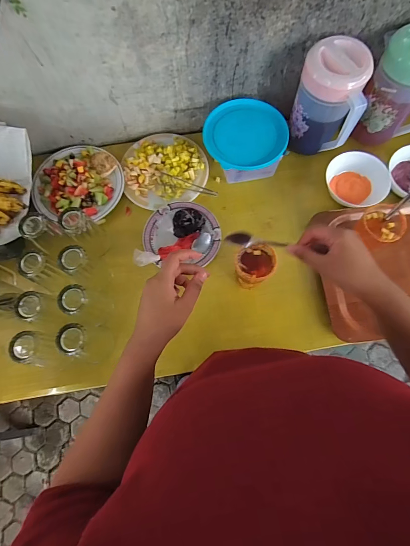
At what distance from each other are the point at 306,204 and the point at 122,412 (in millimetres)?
628

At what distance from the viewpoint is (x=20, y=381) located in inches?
25.93

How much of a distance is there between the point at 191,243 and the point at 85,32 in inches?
17.11

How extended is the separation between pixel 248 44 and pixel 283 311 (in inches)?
21.89

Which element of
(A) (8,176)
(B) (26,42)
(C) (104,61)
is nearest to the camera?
(B) (26,42)

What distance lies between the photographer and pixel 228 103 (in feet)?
2.364

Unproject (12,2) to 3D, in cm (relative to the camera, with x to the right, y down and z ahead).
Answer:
(-29.7, -41.8, 46.1)

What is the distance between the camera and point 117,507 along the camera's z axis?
0.662 ft

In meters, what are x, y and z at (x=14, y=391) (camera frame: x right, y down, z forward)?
(-0.412, 0.256, 0.645)

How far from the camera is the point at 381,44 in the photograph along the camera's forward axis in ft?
2.106

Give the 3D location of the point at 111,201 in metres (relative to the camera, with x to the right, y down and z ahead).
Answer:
(-0.229, -0.175, 0.732)

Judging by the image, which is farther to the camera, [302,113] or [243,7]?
[302,113]

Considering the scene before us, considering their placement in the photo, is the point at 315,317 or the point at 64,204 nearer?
the point at 315,317

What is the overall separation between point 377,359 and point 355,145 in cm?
56.3

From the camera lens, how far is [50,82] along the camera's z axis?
0.610m

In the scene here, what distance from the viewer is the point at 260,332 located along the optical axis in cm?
65.7

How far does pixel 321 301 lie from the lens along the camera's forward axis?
2.156 ft

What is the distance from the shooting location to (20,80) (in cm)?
59.0

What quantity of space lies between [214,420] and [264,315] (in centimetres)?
42.9

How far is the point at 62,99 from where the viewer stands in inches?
25.86

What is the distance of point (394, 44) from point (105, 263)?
761 millimetres

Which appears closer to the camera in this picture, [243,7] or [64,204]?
[243,7]

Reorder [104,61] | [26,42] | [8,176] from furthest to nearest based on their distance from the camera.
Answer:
[8,176] > [104,61] > [26,42]
